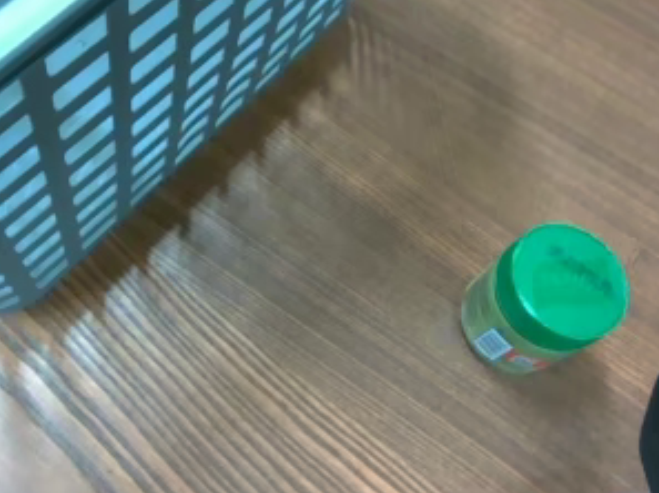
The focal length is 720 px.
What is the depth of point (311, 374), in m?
0.425
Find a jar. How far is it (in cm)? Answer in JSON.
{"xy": [546, 300], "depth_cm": 37.4}
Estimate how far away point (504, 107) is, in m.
0.537
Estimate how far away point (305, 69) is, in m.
0.531
